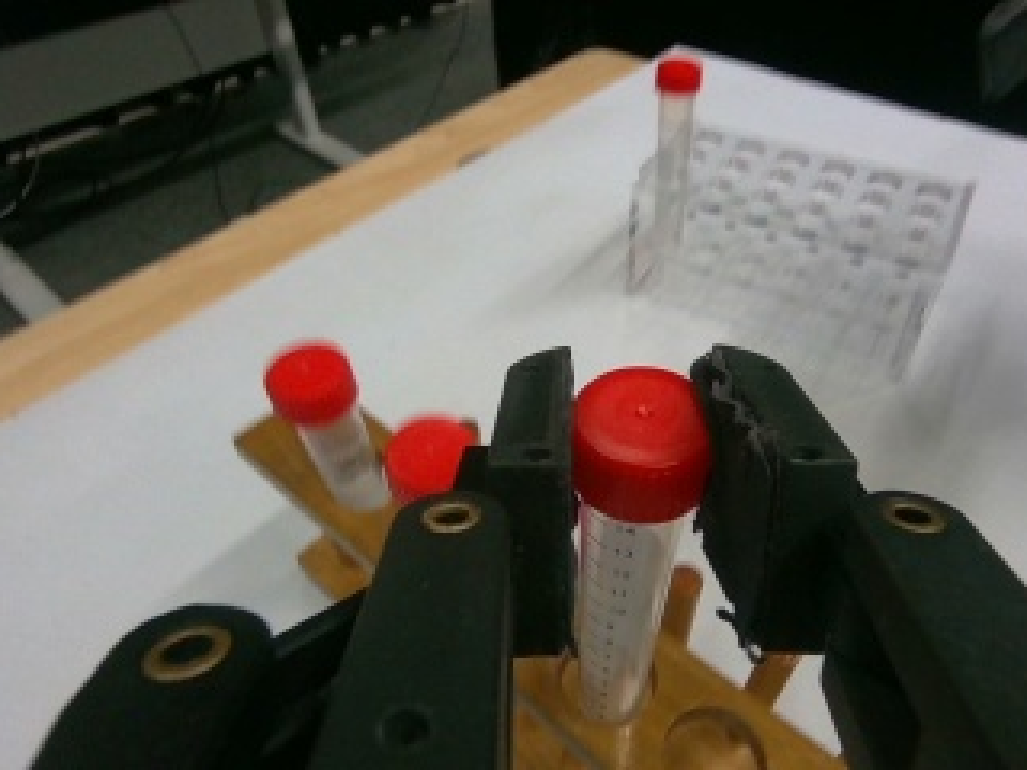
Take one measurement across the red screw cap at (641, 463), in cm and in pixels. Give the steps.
Actual size ≈ 2.0 cm
Endpoints: (641, 367), (641, 521)
Size in pixels = 521 − 367 = 154 px
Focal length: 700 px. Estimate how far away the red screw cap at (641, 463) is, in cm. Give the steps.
Depth = focal length × actual size / size in pixels = 700 × 2.0 / 154 = 9.1 cm
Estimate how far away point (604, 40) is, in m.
1.474
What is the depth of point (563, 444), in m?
0.076
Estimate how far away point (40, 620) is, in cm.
26.6
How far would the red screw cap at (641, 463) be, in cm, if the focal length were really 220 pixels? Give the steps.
Depth = focal length × actual size / size in pixels = 220 × 2.0 / 154 = 2.9 cm
